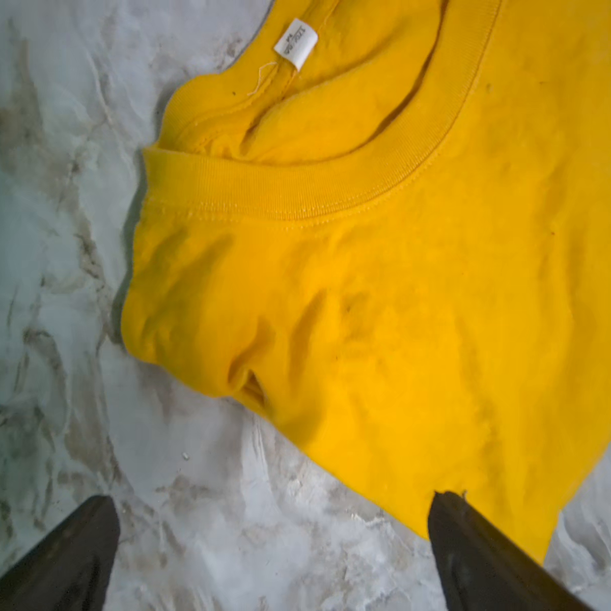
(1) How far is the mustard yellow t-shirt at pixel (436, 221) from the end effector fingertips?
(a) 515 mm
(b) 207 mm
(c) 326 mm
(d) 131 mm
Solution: d
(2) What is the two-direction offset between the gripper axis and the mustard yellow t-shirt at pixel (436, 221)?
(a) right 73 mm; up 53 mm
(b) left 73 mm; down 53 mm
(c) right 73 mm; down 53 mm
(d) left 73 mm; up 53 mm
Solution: a
